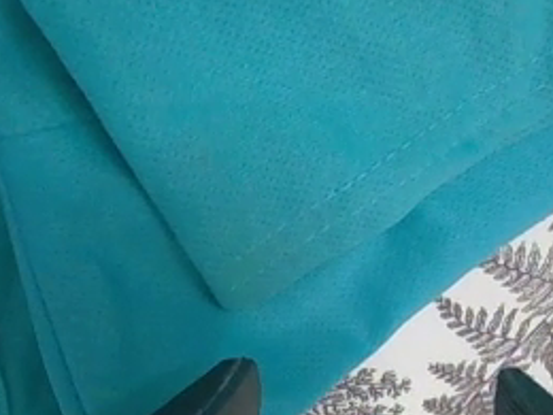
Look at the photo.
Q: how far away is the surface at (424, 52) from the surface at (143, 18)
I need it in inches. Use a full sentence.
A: From the surface at (143, 18) to the surface at (424, 52) it is 2.1 inches.
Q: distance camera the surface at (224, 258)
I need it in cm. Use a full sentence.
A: The surface at (224, 258) sits 16.7 centimetres from the camera.
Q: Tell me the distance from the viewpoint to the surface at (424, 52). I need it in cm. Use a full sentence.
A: The distance between the lens and the surface at (424, 52) is 16.3 centimetres.
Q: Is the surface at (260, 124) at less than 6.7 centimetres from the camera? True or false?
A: False.
